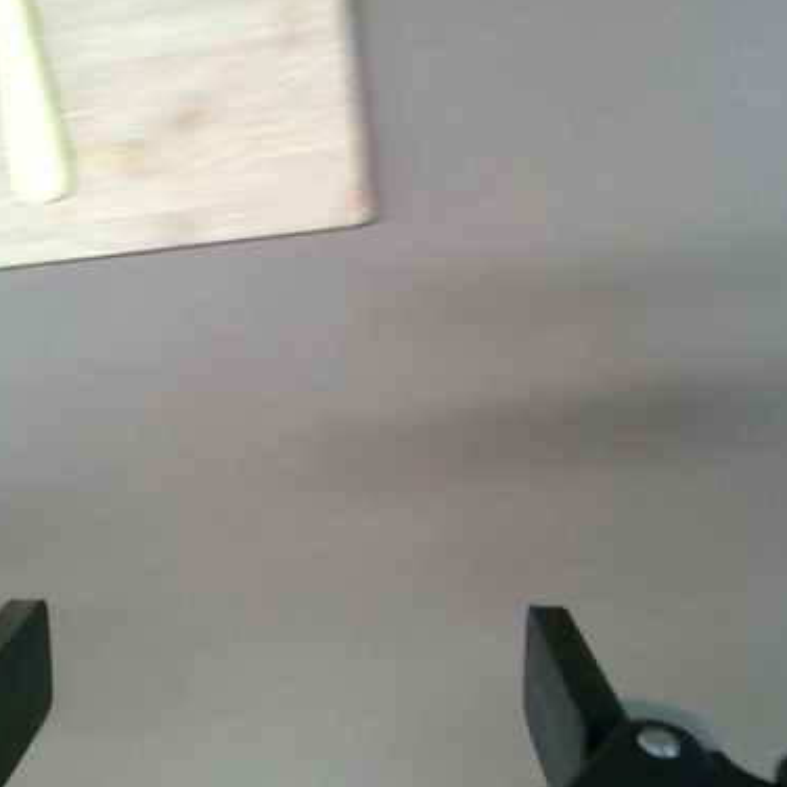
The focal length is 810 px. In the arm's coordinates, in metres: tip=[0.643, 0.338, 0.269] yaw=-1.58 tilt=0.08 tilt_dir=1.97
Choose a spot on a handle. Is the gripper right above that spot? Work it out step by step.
Handle: at (32, 116)
Where the gripper would land: (364, 364)
Error right in the picture ≈ -0.165 m
Error up in the picture ≈ 0.129 m
Picture right, in the arm's axes = (cos(yaw), sin(yaw)) = (cos(-1.58), sin(-1.58)) = (-0.009, -1.000)
Picture up, in the arm's axes = (-sin(yaw), cos(yaw)) = (1.000, -0.009)
Move = error right × picture right + error up × picture up = -0.165 × (-0.009, -1.000) + 0.129 × (1.000, -0.009) = (0.130, 0.164) m
Goal = tip + move = (0.643, 0.338) + (0.130, 0.164) = (0.773, 0.502) m
Distance to move = √(0.130² + 0.164²) = 0.209 m
Lined up (within 0.02 m)? 0.209 ≥ 0.02, so no
